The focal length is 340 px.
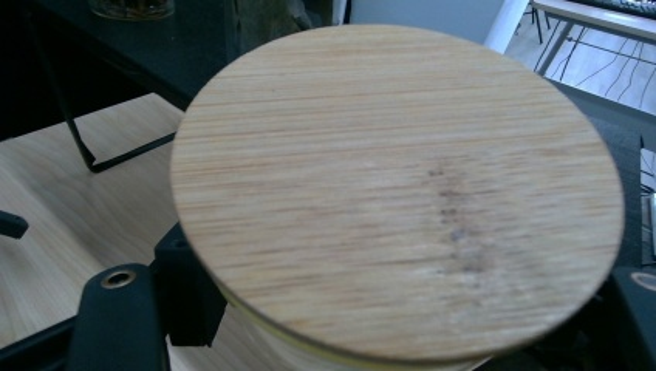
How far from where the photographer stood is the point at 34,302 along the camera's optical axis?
0.306 meters

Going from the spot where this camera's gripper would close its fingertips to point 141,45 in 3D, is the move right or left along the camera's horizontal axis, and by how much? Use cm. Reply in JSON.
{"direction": "left", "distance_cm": 13.9}

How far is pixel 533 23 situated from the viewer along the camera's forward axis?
3605 millimetres

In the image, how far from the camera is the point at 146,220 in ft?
1.275

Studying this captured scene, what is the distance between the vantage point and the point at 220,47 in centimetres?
24.8

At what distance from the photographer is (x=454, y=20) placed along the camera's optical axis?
152.1 centimetres

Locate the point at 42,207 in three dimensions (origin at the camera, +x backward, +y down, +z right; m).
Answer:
(-0.383, 0.027, -0.327)

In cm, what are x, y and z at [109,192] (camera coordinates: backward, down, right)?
(-41.2, 0.9, -26.9)

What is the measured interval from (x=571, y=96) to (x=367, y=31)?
187.5 centimetres

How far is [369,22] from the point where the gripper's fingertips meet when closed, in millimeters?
1856

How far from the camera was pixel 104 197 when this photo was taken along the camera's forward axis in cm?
40.6

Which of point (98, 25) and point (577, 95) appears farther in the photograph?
point (577, 95)

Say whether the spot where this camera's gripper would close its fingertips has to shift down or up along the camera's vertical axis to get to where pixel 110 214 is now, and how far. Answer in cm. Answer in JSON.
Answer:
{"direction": "down", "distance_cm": 2.7}

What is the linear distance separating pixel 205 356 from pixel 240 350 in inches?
1.19

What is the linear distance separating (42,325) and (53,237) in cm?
10.2

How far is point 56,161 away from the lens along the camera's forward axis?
0.437m

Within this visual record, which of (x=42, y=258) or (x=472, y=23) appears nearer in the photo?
(x=42, y=258)

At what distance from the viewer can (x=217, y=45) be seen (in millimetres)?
249

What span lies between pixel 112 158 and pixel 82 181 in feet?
0.154

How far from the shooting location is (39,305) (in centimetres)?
30.4

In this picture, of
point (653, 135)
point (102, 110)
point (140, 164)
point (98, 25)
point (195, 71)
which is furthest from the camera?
point (653, 135)

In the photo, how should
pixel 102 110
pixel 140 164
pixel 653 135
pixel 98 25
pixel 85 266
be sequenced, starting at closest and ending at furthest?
pixel 98 25
pixel 85 266
pixel 140 164
pixel 102 110
pixel 653 135

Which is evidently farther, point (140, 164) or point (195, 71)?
point (140, 164)

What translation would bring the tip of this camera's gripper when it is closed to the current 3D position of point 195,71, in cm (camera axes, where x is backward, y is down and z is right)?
(-10.3, -7.9, -9.3)

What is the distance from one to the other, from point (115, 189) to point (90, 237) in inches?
2.95

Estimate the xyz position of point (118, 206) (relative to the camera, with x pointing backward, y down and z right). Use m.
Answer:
(-0.398, 0.026, -0.249)

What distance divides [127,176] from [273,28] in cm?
36.3
